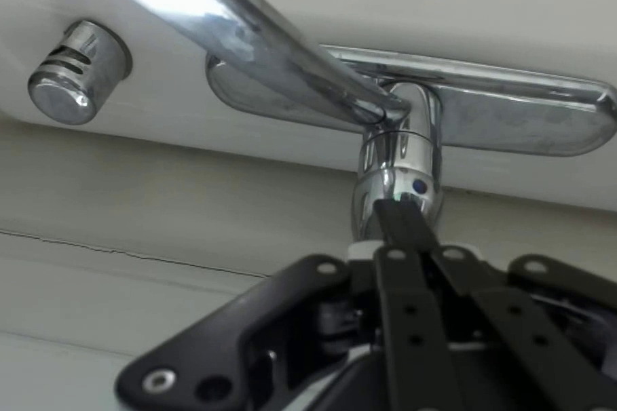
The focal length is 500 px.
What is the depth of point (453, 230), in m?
0.375
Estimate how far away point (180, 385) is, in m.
0.084
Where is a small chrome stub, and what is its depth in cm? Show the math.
Position in the image: (79, 74)
Opposite edges: (47, 116), (113, 31)
Size in pixels = √((113 - 47)² + (116 - 31)²) = 108 px
Real size ≈ 6.8 cm
Distance from the camera = focal length × real size / size in pixels = 500 × 6.8 / 108 = 31.5 cm
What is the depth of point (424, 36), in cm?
29.5
